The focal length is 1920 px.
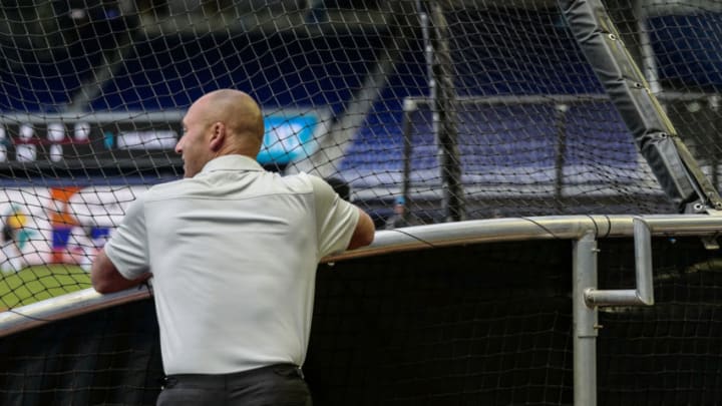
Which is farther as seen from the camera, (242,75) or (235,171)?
(242,75)

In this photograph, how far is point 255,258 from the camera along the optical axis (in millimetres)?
3795

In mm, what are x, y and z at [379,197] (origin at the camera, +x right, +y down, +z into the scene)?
(87, -23, 8961)

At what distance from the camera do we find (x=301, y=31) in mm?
13070

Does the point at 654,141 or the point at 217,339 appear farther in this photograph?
the point at 654,141

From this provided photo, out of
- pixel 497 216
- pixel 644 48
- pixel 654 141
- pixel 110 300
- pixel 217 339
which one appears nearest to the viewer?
pixel 217 339

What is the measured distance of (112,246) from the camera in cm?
388

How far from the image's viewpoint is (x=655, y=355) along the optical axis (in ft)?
17.1

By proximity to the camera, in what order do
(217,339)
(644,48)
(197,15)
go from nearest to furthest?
(217,339)
(644,48)
(197,15)

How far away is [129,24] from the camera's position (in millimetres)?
12164

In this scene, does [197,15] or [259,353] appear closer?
[259,353]

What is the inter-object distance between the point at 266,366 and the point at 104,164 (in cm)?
683

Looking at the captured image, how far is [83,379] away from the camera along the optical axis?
456 cm

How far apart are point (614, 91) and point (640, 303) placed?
1807 mm

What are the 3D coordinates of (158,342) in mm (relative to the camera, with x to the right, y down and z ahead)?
(-480, 331, 4562)

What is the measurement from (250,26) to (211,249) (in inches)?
383

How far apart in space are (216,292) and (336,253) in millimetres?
604

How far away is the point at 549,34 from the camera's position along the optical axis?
8.92m

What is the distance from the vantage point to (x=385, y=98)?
34.3 feet

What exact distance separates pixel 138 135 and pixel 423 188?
3811 millimetres

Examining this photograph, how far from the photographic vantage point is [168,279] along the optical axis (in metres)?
3.78

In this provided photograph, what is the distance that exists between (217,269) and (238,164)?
0.35 metres

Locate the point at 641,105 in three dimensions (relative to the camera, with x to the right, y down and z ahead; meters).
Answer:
(0.89, -0.31, 6.07)
